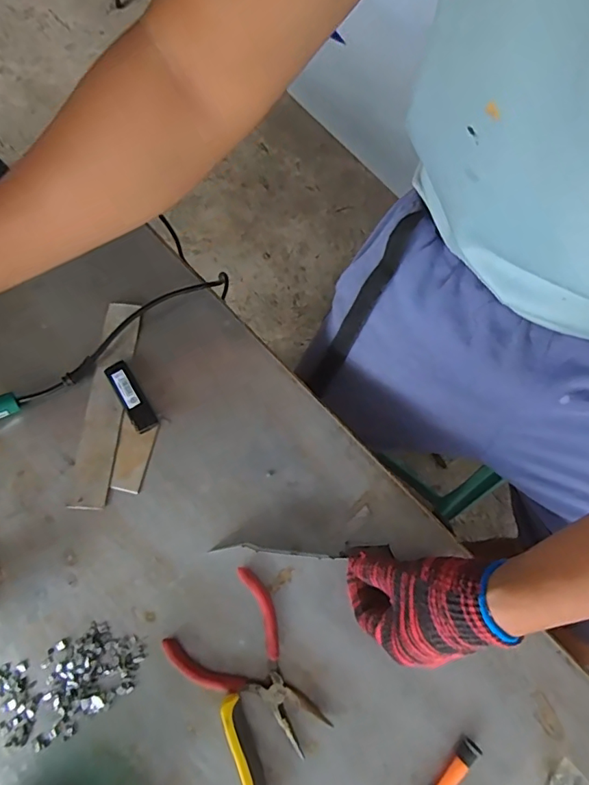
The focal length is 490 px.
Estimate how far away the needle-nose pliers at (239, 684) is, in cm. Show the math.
Edges: (238, 567), (303, 758)
Real size parallel to the image plane ~ 17.7 cm
Size in the image = sqrt((303 - 238)**2 + (758 - 567)**2) = 202 px
Distance from the camera = focal length * real size / size in the image = 490 * 17.7 / 202 = 42.9 cm
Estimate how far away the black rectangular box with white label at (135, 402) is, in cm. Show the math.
Edges: (113, 364), (150, 430)
Real size parallel to the image plane ~ 7.7 cm
Size in the image = sqrt((150 - 113)**2 + (430 - 364)**2) = 76 px
Distance from the camera = focal length * real size / size in the image = 490 * 7.7 / 76 = 49.6 cm
